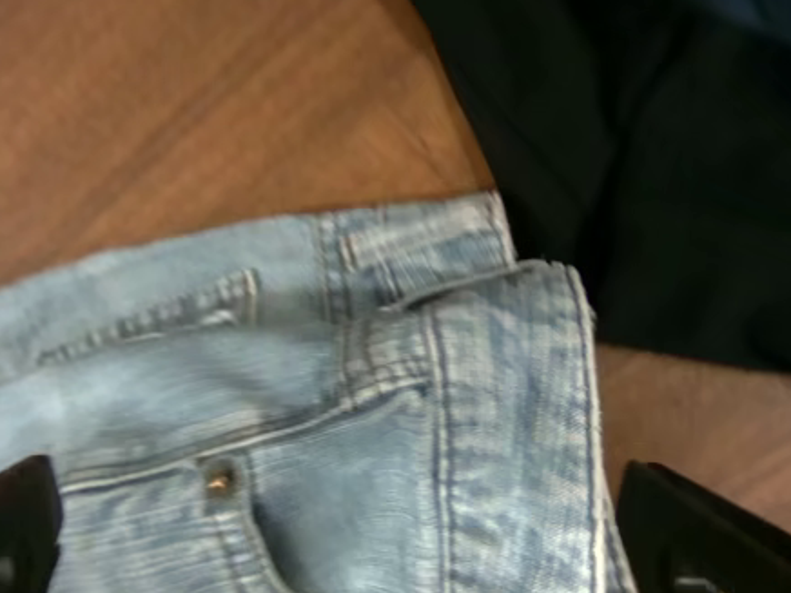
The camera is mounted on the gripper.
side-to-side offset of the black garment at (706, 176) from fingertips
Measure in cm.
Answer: Maybe 10.3 cm to the right.
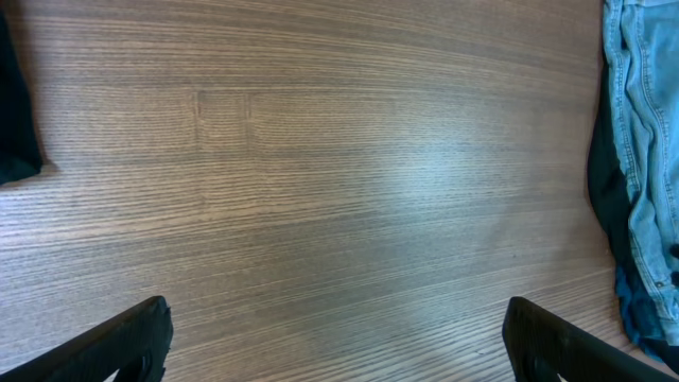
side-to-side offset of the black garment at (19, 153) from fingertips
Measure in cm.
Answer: Maybe 17.9 cm to the left.
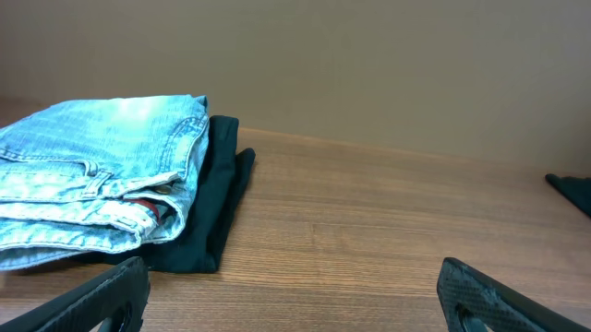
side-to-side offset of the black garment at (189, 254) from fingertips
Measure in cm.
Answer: Maybe 10.1 cm to the left.
